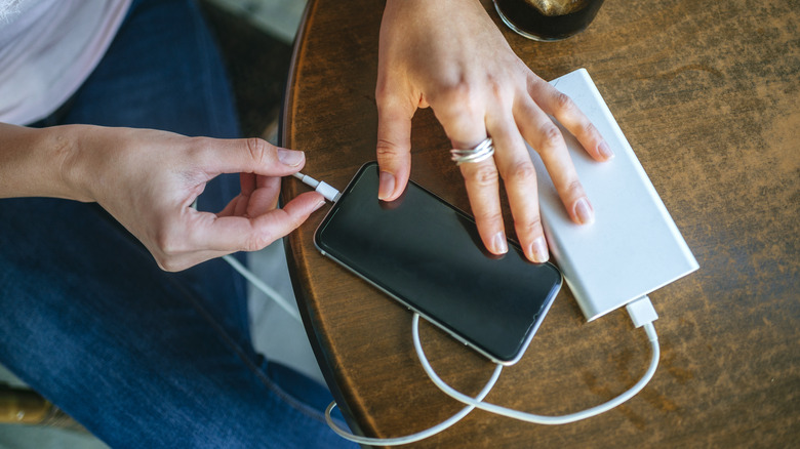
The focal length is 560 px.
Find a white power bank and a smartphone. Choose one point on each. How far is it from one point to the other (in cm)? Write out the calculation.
White power bank: pixel (618, 222), depth ≈ 31.6 cm
Smartphone: pixel (439, 267), depth ≈ 32.6 cm
Offset across the image ≈ 10.4 cm
Depth offset = 32.6 − 31.6 = 1.0 cm
Straight-line distance = √(offset across the image² + depth offset²) = √(10.4² + 1.0²) = 10.4 cm
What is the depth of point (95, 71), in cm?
46.4
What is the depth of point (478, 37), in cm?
35.3
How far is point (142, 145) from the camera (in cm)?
34.4
